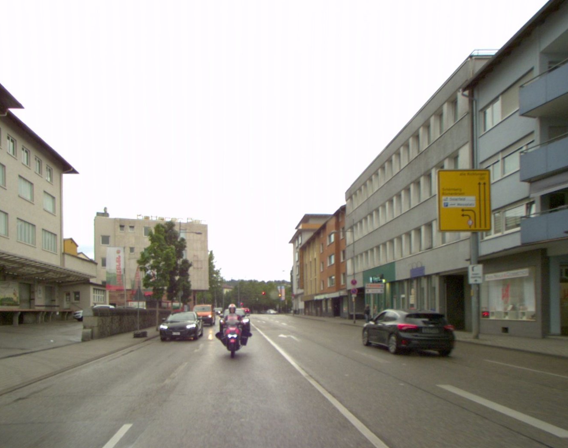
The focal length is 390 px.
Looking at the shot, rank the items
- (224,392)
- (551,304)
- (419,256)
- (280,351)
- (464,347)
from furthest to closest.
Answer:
(419,256) > (551,304) > (280,351) > (464,347) > (224,392)

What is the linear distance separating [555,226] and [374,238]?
69.9ft

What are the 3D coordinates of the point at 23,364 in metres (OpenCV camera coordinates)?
(-7.78, 4.07, 10.34)

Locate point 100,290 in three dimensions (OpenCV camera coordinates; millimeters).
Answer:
(-22344, 7845, 44803)

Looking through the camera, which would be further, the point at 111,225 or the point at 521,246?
the point at 111,225

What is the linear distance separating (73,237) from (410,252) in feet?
128

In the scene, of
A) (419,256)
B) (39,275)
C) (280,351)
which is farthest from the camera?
(39,275)

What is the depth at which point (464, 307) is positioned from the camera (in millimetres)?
25440

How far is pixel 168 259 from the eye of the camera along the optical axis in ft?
81.9

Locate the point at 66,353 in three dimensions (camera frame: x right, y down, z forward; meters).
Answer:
(-8.06, 4.66, 13.08)

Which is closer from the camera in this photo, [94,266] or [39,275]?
[39,275]

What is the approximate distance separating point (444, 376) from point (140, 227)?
57.9 m

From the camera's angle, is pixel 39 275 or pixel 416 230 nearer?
pixel 416 230

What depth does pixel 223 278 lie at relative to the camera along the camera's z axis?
7851cm

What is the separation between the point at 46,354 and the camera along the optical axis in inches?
497

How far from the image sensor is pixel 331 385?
25.2 feet

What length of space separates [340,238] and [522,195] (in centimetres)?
3059

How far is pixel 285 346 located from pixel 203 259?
2020 inches

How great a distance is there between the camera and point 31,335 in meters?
18.6

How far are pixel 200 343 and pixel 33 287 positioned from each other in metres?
27.8

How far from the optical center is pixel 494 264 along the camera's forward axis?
2094cm

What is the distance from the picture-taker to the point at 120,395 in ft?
22.6

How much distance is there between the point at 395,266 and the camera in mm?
32473
